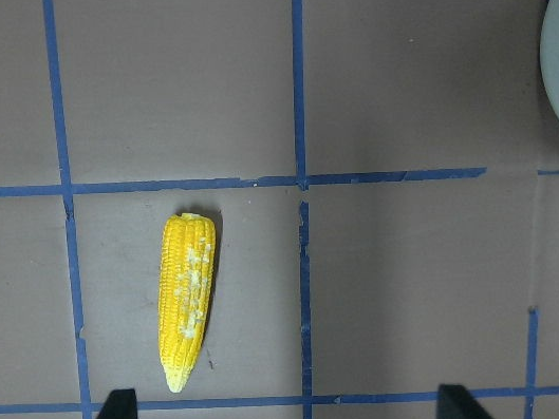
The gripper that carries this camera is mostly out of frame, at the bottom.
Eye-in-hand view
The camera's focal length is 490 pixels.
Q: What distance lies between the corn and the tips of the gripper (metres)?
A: 0.320 m
